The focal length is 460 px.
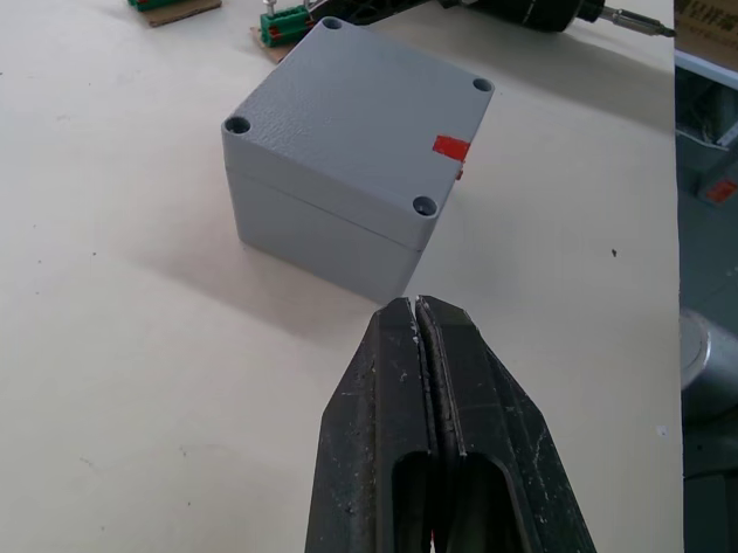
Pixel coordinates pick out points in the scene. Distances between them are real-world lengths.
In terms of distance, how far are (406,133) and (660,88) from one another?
9.40 inches

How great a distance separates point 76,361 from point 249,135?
95 millimetres

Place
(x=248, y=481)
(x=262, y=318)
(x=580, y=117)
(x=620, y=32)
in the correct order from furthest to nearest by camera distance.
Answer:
(x=620, y=32) > (x=580, y=117) > (x=262, y=318) > (x=248, y=481)

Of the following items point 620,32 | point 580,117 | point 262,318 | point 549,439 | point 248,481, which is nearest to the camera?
point 549,439

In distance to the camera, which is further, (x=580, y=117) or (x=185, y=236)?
(x=580, y=117)

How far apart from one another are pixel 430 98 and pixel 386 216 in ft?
0.174

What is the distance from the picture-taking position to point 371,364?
0.074m

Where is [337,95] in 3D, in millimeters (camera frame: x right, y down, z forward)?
(-11, -61, 155)

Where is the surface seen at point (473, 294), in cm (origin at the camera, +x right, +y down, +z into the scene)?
(4.3, 0.7, 19.2)

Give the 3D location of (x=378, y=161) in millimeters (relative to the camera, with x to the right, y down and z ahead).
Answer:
(3, -35, 142)

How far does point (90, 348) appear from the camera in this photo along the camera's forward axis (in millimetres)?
155

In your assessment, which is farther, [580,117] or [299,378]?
[580,117]

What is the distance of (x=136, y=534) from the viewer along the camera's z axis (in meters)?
0.131

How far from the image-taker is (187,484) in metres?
0.139

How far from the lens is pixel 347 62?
16.5cm

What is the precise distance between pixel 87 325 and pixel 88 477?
50mm

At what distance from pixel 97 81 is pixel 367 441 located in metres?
0.232

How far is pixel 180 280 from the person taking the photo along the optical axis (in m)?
0.173

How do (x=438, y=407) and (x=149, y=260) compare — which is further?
(x=149, y=260)

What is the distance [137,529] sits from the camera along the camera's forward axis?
0.132 meters

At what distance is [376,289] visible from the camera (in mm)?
173

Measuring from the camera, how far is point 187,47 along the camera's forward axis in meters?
0.239

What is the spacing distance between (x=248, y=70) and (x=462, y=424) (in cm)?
22.9
